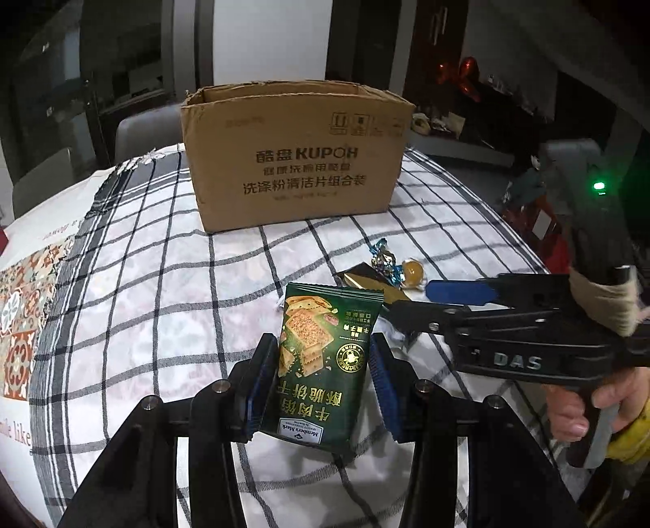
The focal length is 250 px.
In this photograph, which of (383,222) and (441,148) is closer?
(383,222)

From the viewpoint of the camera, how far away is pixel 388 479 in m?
0.124

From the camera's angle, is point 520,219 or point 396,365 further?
point 520,219

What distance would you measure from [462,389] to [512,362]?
0.379ft

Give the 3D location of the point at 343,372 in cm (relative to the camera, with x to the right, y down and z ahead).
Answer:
(1.0, 4.4, 10.9)

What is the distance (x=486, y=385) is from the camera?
17.1cm

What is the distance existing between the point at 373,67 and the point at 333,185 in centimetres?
306.0

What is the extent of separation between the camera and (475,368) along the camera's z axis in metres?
0.089

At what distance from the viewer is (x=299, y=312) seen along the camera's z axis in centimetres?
12.3

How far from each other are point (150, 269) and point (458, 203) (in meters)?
0.457

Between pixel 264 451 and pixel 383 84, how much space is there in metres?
3.066

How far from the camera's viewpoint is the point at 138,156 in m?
0.452

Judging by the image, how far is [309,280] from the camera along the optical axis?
9.26 inches

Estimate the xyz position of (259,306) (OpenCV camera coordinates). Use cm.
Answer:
(-5.4, 2.6, 21.2)

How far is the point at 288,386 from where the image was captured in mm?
107

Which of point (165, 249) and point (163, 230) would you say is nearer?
point (165, 249)

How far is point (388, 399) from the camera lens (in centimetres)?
7.7

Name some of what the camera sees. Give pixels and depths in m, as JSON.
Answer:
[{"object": "lifted green cracker packet", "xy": [325, 358], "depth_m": 0.112}, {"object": "checked tablecloth", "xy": [163, 309], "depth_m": 0.198}]
